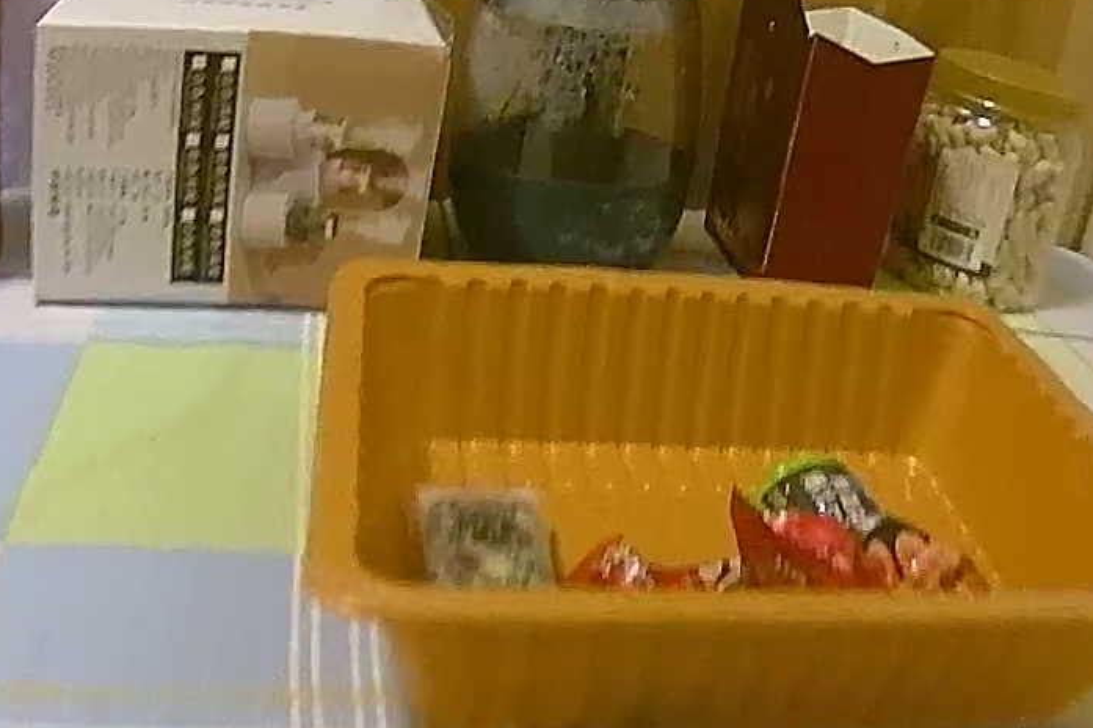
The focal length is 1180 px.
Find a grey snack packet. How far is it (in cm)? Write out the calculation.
Pixel: (483, 537)
Edge pixels: (421, 538), (552, 538)
Size in pixels = 552 − 421 = 131 px
Real size ≈ 4.1 cm
Distance from the camera = focal length × real size ÷ size in pixels = 1180 × 4.1 ÷ 131 = 36.9 cm
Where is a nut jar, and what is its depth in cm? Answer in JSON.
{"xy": [988, 176], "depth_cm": 62.1}
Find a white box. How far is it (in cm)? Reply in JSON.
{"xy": [237, 138], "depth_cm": 47.7}
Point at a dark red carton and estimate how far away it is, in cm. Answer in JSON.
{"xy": [819, 138], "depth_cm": 56.8}
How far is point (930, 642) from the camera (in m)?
0.31
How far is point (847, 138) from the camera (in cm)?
57.0
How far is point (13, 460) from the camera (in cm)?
39.4
